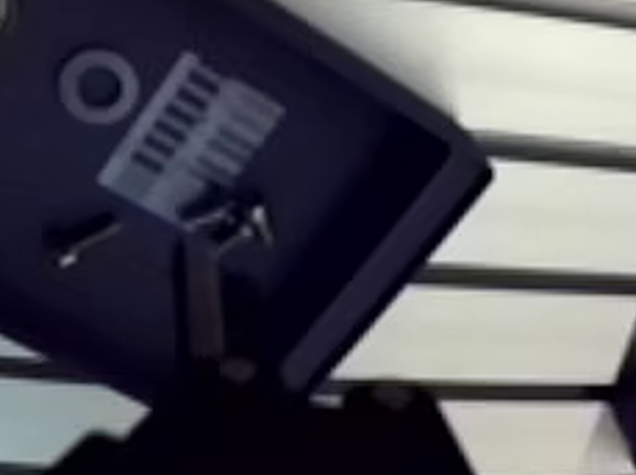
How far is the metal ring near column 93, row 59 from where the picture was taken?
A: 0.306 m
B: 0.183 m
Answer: A
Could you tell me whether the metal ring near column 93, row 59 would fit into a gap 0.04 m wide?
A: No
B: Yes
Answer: B
